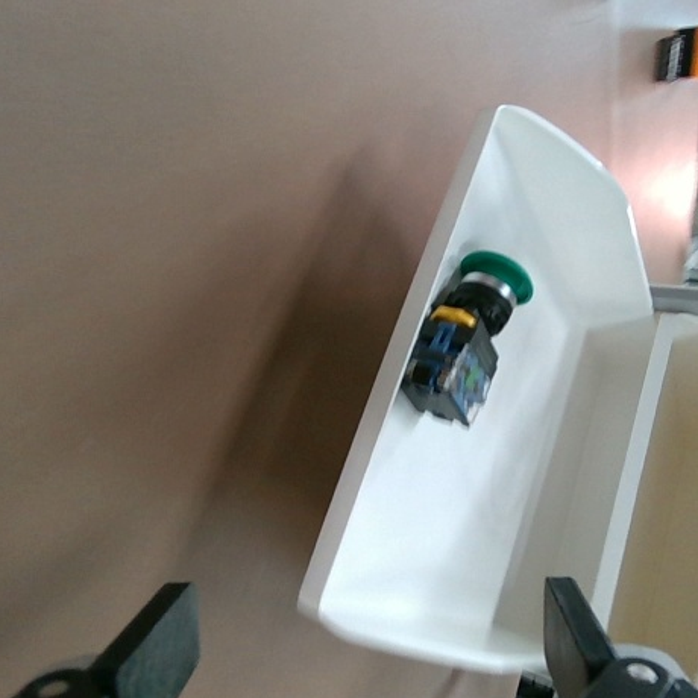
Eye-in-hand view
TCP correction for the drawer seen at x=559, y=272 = Right by 11.3 centimeters / up by 10.9 centimeters.
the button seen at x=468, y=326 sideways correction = Right by 3.7 centimeters.
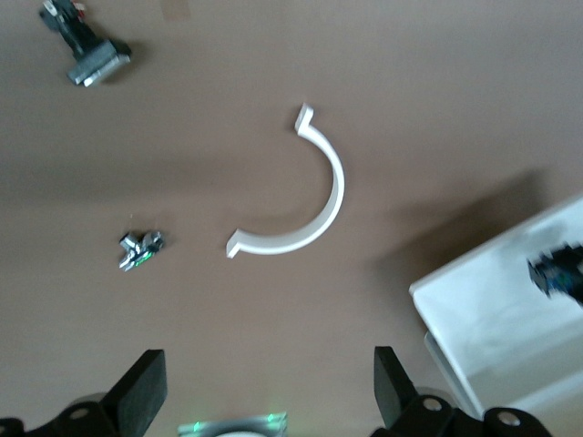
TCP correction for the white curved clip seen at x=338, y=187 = Right by 6.0 centimeters / up by 8.1 centimeters.
